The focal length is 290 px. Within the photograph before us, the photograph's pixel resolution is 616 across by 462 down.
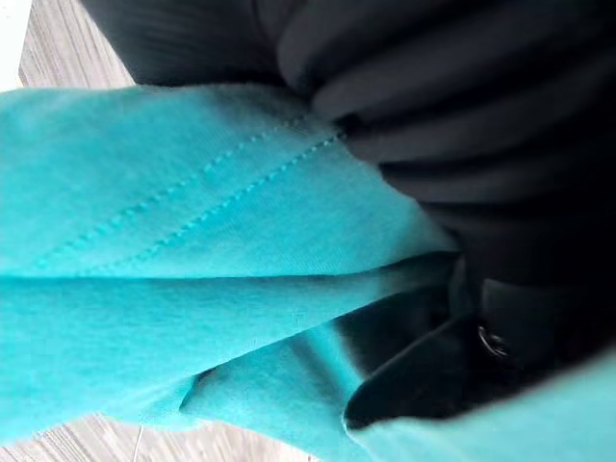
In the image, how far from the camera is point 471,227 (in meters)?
0.068

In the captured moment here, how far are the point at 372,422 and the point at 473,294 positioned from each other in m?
0.044

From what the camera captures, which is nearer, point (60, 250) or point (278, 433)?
point (60, 250)

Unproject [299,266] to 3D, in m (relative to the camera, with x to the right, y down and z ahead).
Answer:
(-0.004, 0.007, 0.076)

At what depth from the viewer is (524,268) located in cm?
6.3

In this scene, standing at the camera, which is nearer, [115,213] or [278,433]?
[115,213]

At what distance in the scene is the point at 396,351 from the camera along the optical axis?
91 millimetres

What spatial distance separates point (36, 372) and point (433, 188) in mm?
109

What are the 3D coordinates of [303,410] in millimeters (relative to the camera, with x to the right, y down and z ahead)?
(-4, 57, 97)

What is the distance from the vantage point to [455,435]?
6.1 cm

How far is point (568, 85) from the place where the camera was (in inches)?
1.58

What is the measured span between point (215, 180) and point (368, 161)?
3.7 cm

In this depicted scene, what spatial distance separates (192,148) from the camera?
0.068 metres

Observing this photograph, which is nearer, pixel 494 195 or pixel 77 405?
pixel 494 195

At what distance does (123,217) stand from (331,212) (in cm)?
4.9

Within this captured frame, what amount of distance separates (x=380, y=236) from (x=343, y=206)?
1.4 cm

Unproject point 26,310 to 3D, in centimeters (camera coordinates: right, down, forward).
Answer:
(-6.6, 1.6, 6.6)

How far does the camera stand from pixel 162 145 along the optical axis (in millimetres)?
67

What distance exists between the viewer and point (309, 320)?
0.080m

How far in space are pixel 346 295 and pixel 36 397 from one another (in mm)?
88

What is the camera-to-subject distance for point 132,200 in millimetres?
69
